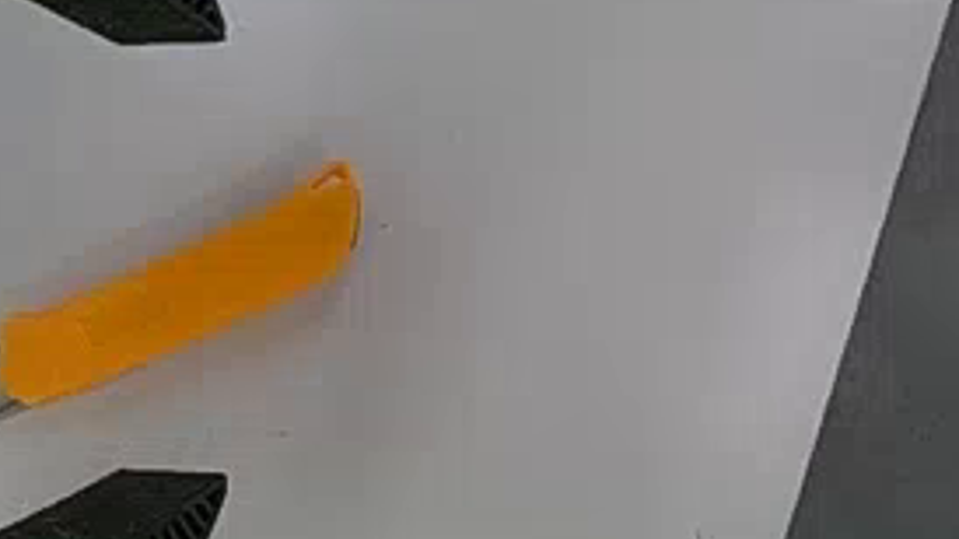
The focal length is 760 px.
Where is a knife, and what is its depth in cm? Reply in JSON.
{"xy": [183, 295], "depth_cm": 24.3}
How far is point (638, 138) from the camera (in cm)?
36.4
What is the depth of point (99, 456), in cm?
24.2
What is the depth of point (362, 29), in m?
0.318
